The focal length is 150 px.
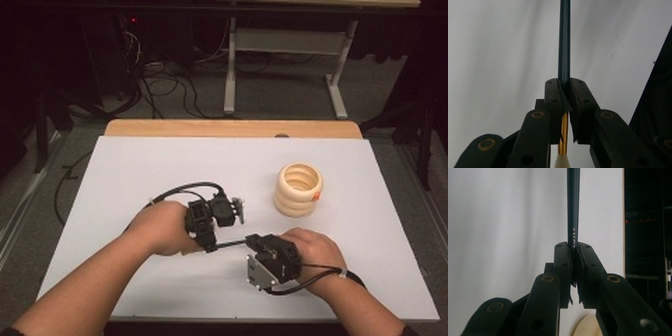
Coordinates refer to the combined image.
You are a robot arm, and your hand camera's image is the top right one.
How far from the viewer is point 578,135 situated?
0.081 meters

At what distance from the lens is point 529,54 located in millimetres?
173

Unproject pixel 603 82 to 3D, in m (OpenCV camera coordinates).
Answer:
(0.052, -0.001, 0.190)

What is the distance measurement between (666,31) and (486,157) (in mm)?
218

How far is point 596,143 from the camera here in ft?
0.242

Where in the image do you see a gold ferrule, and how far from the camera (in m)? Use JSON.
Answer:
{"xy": [563, 148], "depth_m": 0.093}

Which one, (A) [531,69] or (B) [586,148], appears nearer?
(A) [531,69]

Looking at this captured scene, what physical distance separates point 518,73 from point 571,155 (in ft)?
0.434

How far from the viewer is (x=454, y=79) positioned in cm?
16.9

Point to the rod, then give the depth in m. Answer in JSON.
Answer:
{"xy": [563, 42], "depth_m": 0.095}

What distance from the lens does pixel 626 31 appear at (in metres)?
0.179

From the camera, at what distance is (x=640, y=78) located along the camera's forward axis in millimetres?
194

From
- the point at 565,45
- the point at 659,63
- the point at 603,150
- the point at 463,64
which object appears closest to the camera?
the point at 603,150

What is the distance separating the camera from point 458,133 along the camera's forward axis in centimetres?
18.3

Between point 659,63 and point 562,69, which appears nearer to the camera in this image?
point 562,69

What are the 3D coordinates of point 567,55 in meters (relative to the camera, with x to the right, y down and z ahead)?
(0.004, -0.018, 0.097)

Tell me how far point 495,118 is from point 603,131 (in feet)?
0.513

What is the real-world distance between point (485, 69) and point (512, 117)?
0.218ft

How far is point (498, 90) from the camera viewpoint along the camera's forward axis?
0.177 metres
